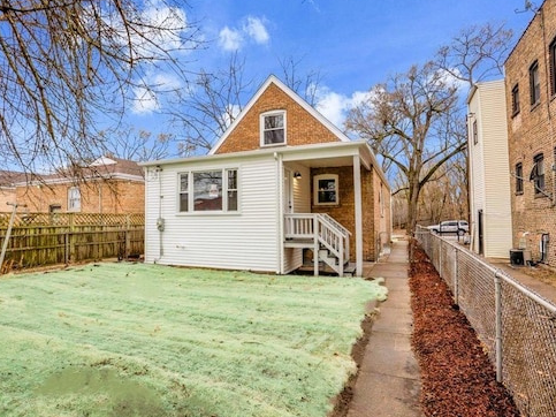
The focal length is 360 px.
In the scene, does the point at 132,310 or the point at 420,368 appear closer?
the point at 420,368

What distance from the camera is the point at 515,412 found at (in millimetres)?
2803

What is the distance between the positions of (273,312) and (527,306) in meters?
3.68

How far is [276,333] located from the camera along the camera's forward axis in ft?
15.5

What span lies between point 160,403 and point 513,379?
2.83 meters

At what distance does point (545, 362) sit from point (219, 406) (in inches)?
90.4

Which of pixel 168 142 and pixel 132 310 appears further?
pixel 168 142

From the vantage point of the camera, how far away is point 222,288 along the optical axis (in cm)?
777

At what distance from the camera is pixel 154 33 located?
2.57 m

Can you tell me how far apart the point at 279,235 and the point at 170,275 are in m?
3.11

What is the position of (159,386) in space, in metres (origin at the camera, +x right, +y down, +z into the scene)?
(-1.05, 1.56, 3.04)

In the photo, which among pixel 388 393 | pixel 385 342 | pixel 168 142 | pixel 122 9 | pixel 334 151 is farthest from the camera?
pixel 168 142

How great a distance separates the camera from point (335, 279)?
9.02 m

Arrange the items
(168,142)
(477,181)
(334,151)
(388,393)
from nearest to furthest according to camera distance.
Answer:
1. (388,393)
2. (334,151)
3. (477,181)
4. (168,142)

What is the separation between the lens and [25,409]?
8.54 feet

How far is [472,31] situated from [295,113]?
59.8 feet

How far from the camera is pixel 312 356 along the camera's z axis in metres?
3.87

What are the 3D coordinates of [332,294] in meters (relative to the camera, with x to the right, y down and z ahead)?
(1.06, 1.72, 7.28)

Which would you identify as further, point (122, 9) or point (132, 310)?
point (132, 310)

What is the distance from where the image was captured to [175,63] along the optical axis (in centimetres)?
271

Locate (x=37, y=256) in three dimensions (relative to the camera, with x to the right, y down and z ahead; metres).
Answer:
(-7.55, 1.50, 10.52)

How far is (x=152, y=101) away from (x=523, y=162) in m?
13.4

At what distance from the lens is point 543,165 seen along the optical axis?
36.3 feet
